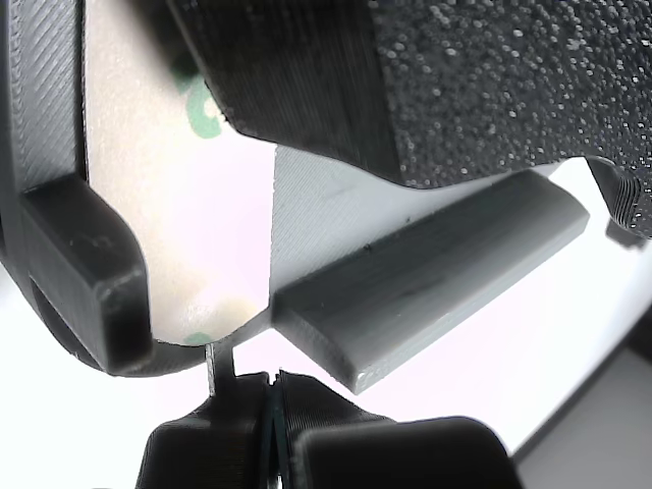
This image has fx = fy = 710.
Q: I'm wondering whether the grey holder at <428, 285> is less wide than 0.048 m.
A: Yes
